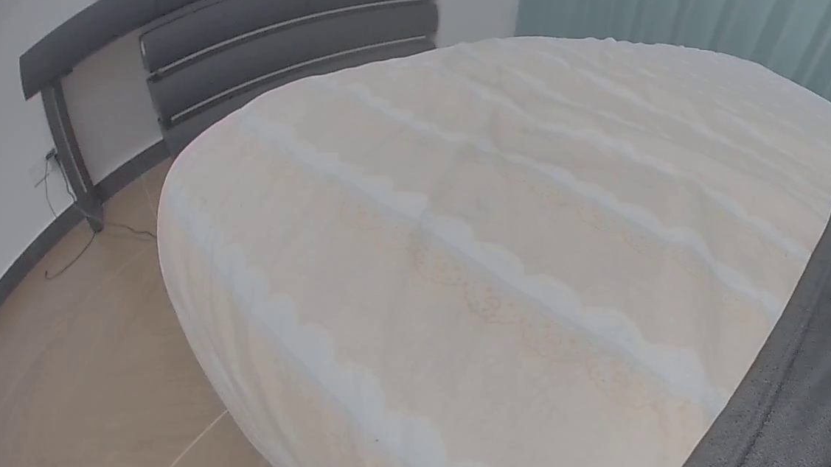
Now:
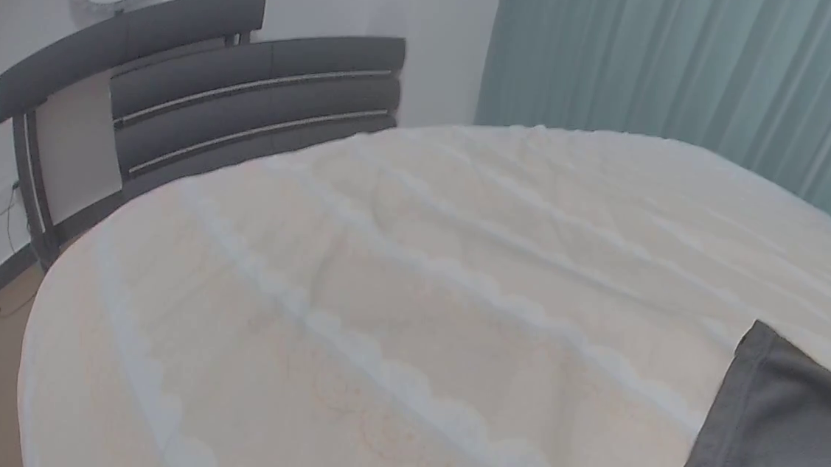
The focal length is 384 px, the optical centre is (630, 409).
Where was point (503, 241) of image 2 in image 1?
[622, 123]
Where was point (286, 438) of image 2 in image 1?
[522, 216]
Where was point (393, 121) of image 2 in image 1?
[432, 43]
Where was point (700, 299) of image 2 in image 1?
[780, 176]
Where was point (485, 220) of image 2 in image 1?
[602, 108]
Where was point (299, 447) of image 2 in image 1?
[534, 221]
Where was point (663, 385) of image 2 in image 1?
[766, 220]
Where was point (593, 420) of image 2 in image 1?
[727, 230]
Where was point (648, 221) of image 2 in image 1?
[726, 119]
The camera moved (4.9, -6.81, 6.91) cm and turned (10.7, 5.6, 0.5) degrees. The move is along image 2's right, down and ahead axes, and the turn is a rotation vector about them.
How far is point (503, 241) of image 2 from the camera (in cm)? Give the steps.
In image 1: (622, 123)
Lens distortion: too large to triangulate
Estimated depth ≈ 23.8 cm
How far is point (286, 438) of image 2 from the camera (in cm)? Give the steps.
In image 1: (522, 216)
Lens distortion: too large to triangulate
Estimated depth ≈ 10.3 cm
